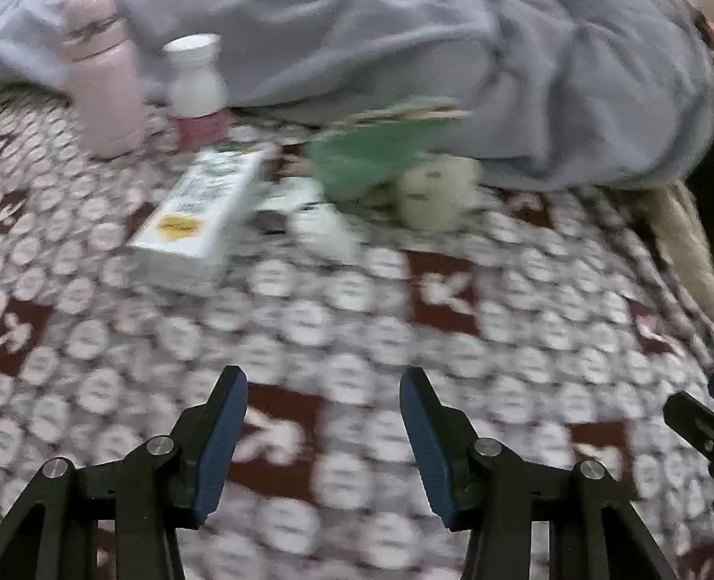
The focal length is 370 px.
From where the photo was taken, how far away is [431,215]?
24.8 centimetres

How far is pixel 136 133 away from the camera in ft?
0.914

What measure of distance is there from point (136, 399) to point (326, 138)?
0.192 metres

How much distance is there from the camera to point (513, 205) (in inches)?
11.26

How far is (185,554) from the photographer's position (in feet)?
0.403

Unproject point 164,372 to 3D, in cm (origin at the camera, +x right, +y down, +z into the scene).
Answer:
(-10.2, 4.5, 17.6)

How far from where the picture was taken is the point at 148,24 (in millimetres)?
270

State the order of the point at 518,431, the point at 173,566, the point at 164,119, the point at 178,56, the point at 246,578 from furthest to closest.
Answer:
the point at 164,119 → the point at 178,56 → the point at 518,431 → the point at 246,578 → the point at 173,566

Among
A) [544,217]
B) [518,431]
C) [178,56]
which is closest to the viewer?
[518,431]

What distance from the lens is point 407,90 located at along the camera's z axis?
0.825 ft

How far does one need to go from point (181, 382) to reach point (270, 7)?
0.297m

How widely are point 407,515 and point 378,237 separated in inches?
7.08

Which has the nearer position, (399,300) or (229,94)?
(399,300)

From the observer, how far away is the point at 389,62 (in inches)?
9.46

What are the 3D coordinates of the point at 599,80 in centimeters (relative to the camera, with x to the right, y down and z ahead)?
(20.4, -16.9, 21.9)

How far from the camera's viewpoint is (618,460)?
0.558ft

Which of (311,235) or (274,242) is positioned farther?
(274,242)

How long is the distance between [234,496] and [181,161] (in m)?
0.272

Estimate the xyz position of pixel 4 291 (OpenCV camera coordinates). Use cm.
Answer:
(-25.2, 0.1, 17.6)

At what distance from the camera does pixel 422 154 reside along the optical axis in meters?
0.232

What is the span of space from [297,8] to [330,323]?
25.4 cm

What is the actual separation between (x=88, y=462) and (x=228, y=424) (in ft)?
0.375

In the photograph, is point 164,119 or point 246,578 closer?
point 246,578
